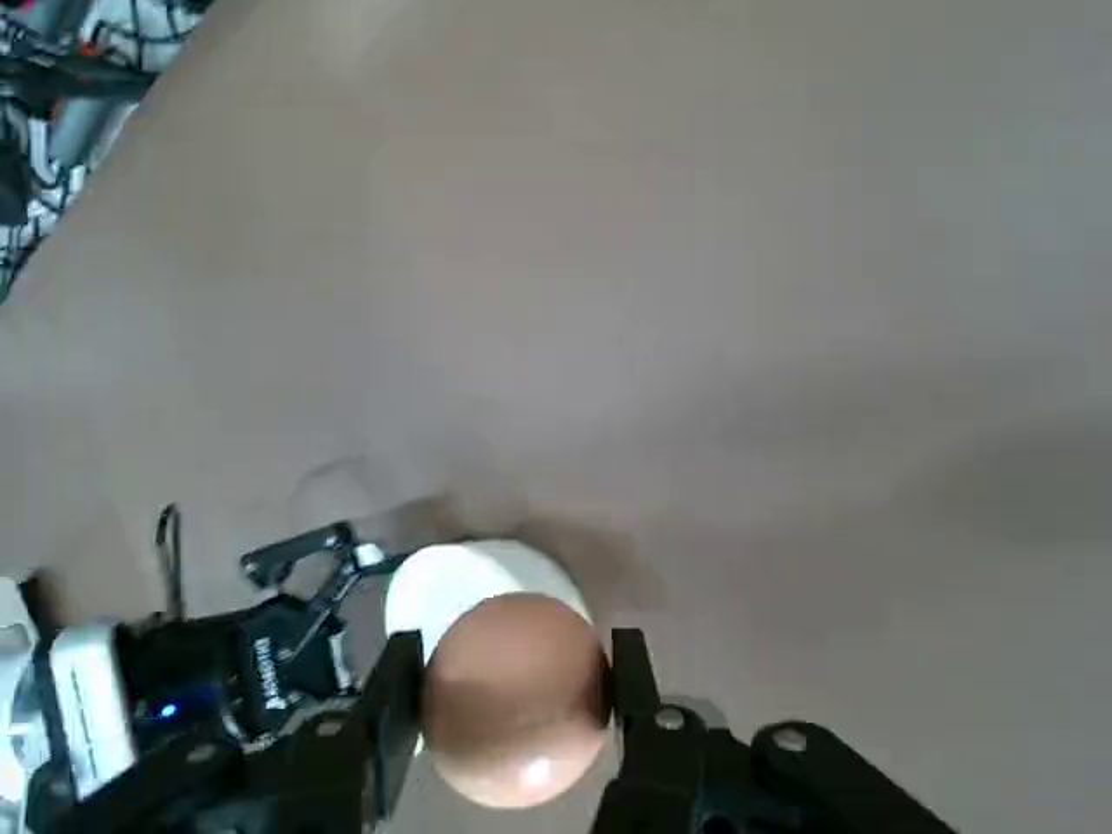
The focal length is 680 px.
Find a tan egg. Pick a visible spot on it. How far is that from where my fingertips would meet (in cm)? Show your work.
Where the fingertips would meet: at (521, 655), depth: about 15.6 cm
Tan egg: at (515, 702), depth: about 13.8 cm
Forward = object depth - fingertip depth = 13.8 - 15.6 = -1.8 cm
Right of the fingertips: about 0.0 cm
Down from the fingertips: about 0.4 cm
Total distance = sqrt(forward^2 + right^2 + down^2) = sqrt((-1.8)^2 + 0.0^2 + 0.4^2) = 1.8 cm
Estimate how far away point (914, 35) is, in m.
0.229
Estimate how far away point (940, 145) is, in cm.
23.0
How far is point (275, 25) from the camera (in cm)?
42.1
